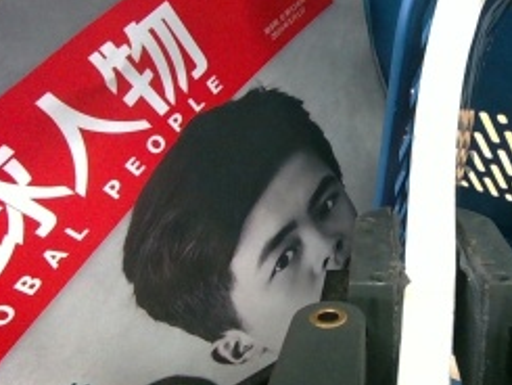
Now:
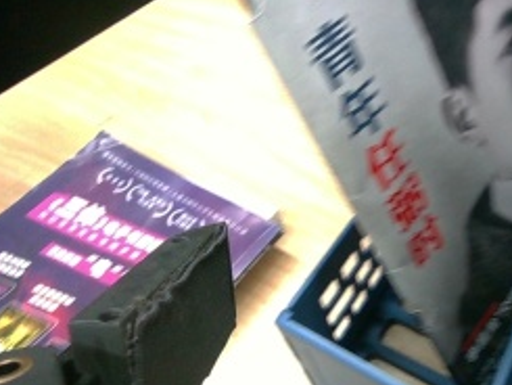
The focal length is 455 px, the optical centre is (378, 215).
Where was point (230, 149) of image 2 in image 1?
hidden
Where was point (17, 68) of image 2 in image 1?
out of view
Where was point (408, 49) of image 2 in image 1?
[158, 350]
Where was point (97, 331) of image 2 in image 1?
on the gripper
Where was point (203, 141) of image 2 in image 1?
hidden
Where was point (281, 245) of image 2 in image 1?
hidden
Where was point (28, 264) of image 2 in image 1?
out of view
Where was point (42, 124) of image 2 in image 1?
out of view
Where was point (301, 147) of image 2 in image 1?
hidden
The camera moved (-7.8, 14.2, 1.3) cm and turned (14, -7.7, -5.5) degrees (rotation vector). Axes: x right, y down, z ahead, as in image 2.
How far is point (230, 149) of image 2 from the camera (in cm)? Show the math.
Same point in image 1: hidden, so can't triangulate
Depth by eye ≈ 37.8 cm
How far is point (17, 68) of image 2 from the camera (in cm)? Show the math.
Same point in image 1: out of view, so can't triangulate
Depth by eye ≈ 134.3 cm
